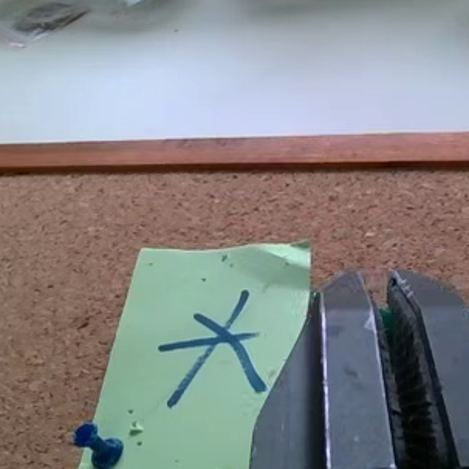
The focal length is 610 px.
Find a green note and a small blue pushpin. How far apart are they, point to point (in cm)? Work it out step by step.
Green note: at (206, 362), depth: about 16.1 cm
Small blue pushpin: at (98, 445), depth: about 14.1 cm
Difference in the image plane: about 2.7 cm
Depth difference = 16.1 - 14.1 = 2.0 cm
Straight-line distance = sqrt(difference in the image plane^2 + depth difference^2) = sqrt(2.7^2 + 2.0^2) = 3.4 cm
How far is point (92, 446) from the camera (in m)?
0.14
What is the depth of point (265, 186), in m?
0.21
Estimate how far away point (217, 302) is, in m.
0.18
